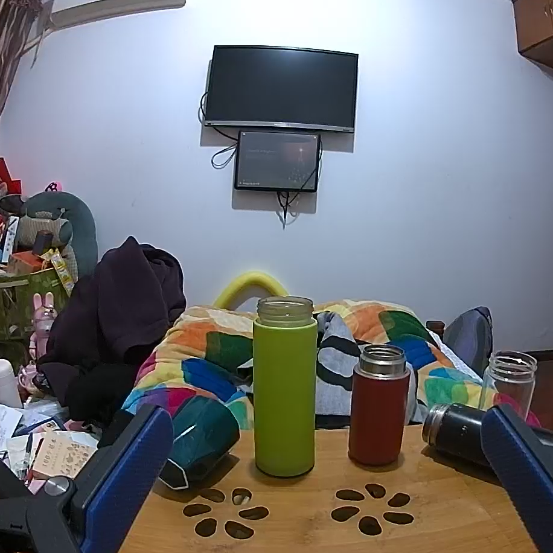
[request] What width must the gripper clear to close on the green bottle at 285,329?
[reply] 5.8 centimeters
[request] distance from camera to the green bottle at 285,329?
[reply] 32.6 centimeters
